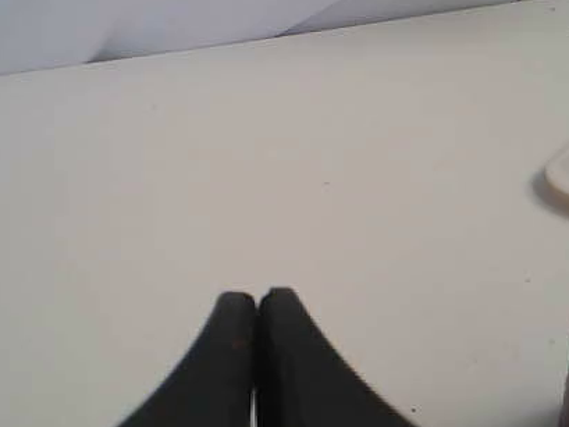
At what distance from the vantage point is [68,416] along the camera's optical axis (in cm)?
33.4

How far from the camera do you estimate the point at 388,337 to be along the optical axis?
0.35m

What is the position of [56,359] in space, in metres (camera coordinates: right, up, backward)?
(-0.121, -0.078, -0.364)

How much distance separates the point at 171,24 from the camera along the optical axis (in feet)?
2.19

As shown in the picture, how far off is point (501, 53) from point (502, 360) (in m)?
0.35

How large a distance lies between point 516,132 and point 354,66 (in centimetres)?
17.4

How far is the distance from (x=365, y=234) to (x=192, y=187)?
0.440 ft

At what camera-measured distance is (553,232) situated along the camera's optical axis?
407 millimetres

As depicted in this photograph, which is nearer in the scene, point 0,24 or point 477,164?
point 477,164

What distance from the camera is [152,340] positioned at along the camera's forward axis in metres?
0.37

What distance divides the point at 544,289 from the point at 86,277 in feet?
0.86

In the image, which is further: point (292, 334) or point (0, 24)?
point (0, 24)

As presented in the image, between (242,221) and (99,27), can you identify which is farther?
(99,27)

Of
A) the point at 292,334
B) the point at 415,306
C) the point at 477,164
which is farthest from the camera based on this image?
the point at 477,164

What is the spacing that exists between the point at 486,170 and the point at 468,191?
27 mm

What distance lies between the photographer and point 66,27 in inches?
25.82

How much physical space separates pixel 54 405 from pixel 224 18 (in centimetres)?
44.2

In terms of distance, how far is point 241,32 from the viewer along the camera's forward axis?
68.2cm

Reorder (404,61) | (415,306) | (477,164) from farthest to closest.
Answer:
(404,61)
(477,164)
(415,306)

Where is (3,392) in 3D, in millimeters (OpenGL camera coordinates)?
(-144, -92, -350)

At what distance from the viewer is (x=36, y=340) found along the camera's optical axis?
14.88 inches

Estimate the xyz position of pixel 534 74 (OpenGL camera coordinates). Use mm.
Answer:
(203, 113, -565)

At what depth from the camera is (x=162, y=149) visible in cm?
53.2
